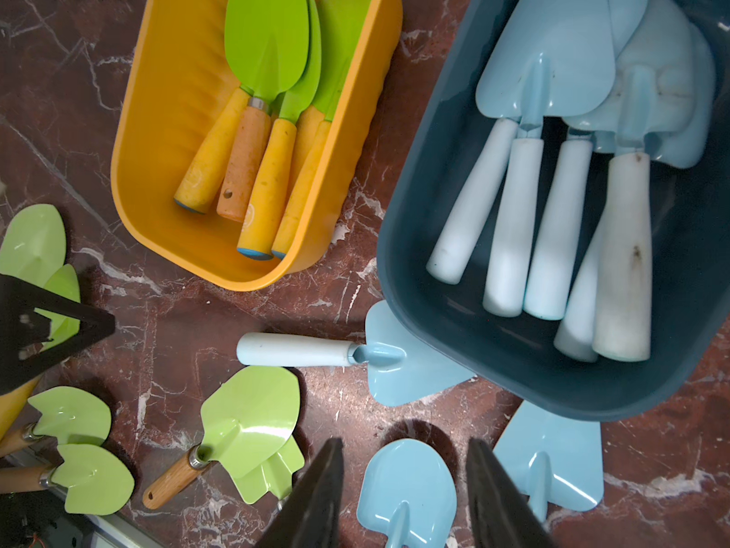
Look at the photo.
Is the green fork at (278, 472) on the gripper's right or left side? Left
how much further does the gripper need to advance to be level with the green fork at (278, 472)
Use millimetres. 105 millimetres
